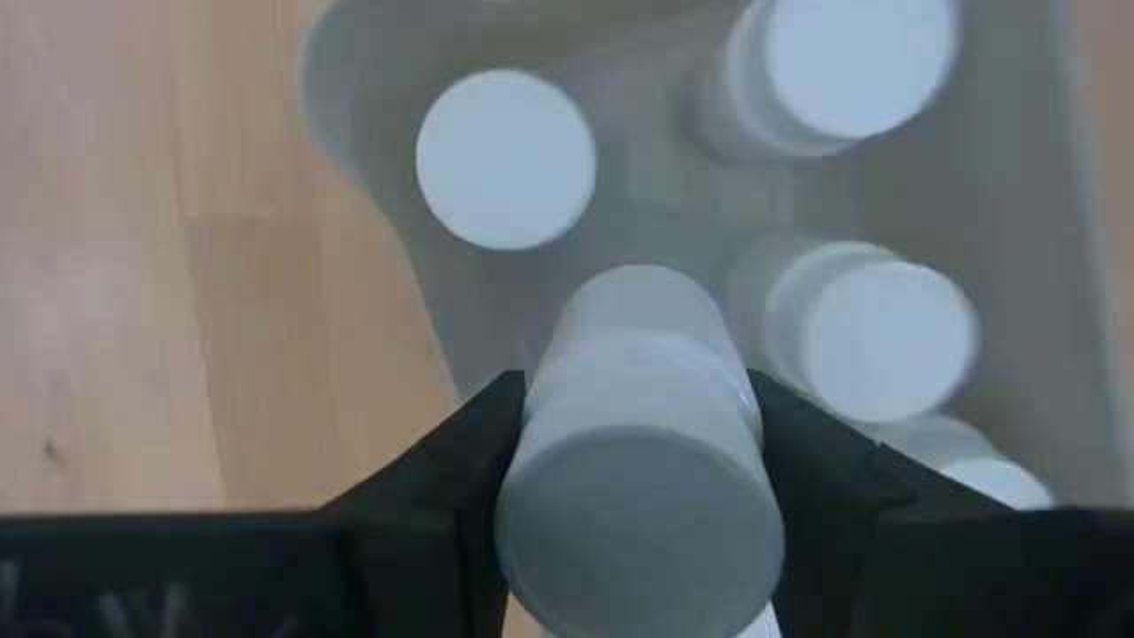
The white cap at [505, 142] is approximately 3.7 cm in width.
